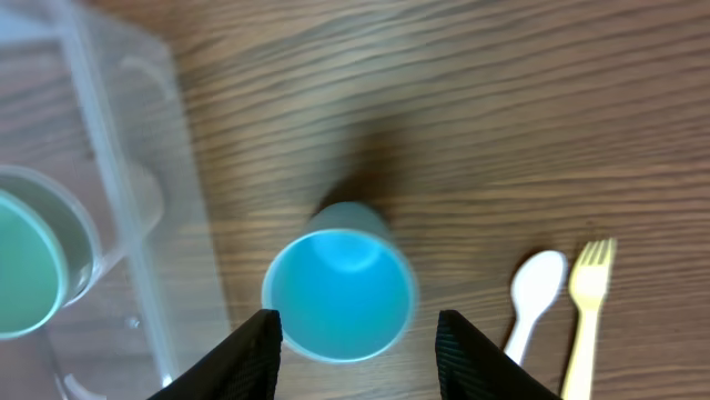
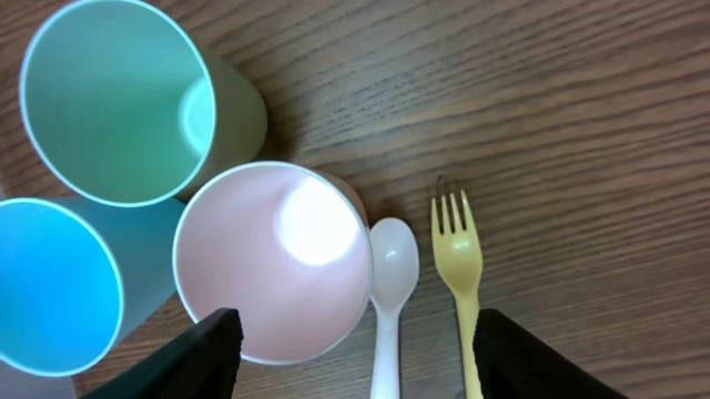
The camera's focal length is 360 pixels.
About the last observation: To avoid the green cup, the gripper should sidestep right.
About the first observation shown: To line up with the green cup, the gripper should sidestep left.
